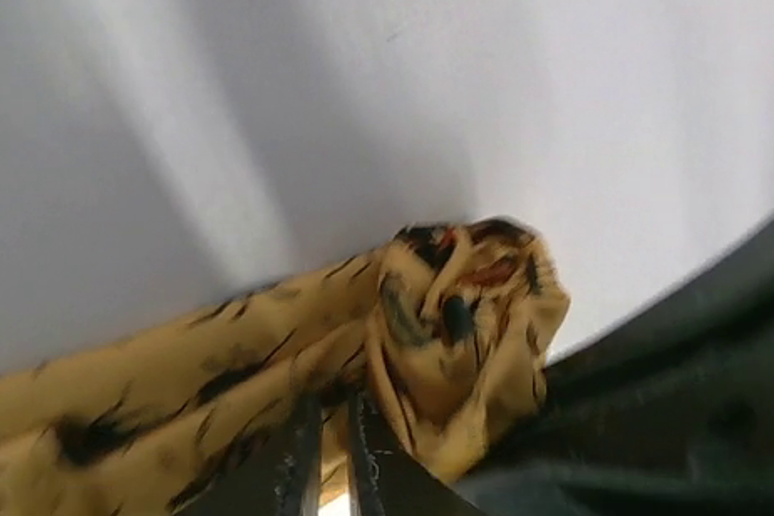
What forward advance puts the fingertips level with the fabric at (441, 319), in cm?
0.6 cm
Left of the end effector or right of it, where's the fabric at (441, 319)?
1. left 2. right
2
